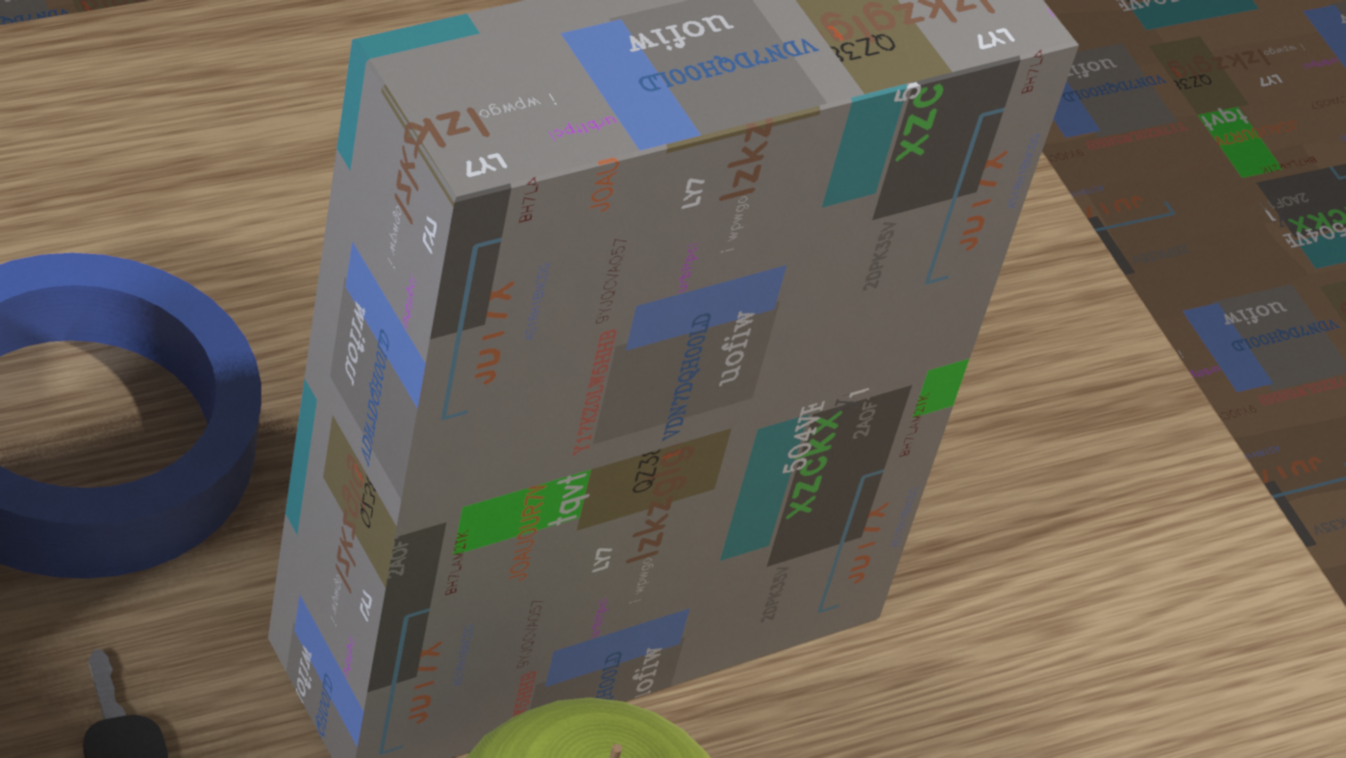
What is the distance between the camera and the spot at pixel (946, 447)?
About 1.07 m.
please estimate depth for the box at pixel (636, 341)
About 0.85 m.
Could you estimate how far the spot at pixel (1060, 216) is from the camera?
About 1.14 m.
farther from camera: the spot at pixel (1336, 430) than the spot at pixel (202, 142)?
Yes.
Find the distance between the spot at pixel (1060, 216) and the box at pixel (636, 341).
About 0.32 m.
What's the range from the camera to the spot at pixel (1078, 75)?
About 2.16 m.
Camera-to-spot at pixel (1079, 69) range?
About 2.17 m.
